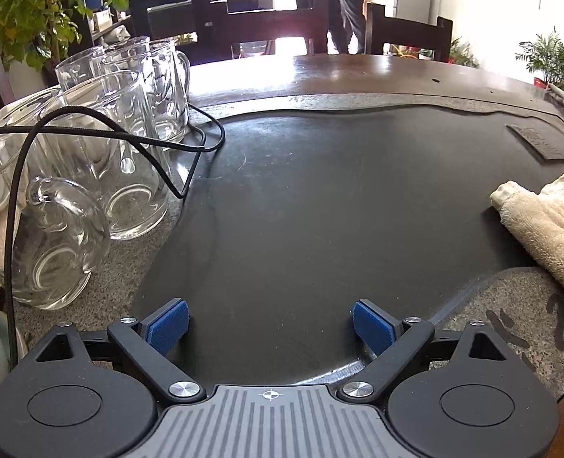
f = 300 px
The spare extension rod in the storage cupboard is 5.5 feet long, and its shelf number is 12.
<question>Does the spot at (332, 210) fall at a range of less than 0.1 m from the camera? (yes/no)</question>
<answer>No.</answer>
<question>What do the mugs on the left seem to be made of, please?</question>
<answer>Clear glass</answer>
<question>Find the depth of the surface at (313, 118). Report lengths in m.</question>
<answer>0.307</answer>
<question>If you stretched a string from the surface at (440, 275) straight to the spot at (332, 210), how long would it be? Report lengths in m.</question>
<answer>0.089</answer>
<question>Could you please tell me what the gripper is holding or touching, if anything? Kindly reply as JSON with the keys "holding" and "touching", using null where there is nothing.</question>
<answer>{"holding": null, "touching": null}</answer>
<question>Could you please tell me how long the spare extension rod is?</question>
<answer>The spare extension rod is 5.5 feet long.</answer>
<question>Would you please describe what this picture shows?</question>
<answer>An open gripper with blue-tipped fingers faces a dark mat on a speckled countertop, with clear mugs and a black cable on the left, a cream cloth on the right, and chairs and plants in the background.</answer>
